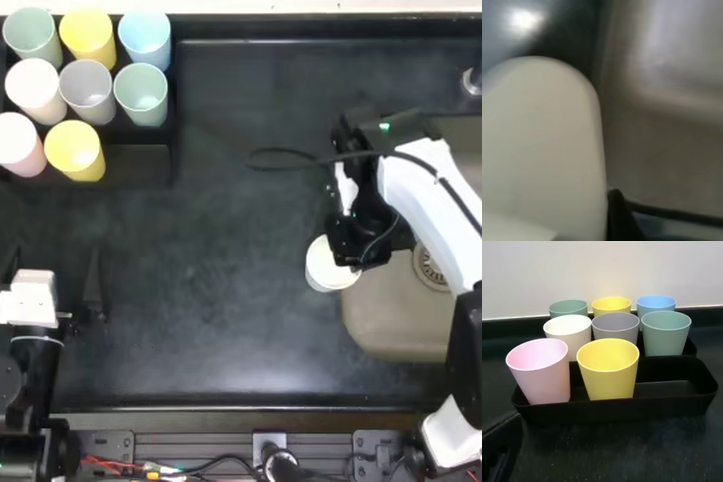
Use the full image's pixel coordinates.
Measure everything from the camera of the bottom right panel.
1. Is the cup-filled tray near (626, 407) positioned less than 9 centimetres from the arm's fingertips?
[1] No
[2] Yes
[1]
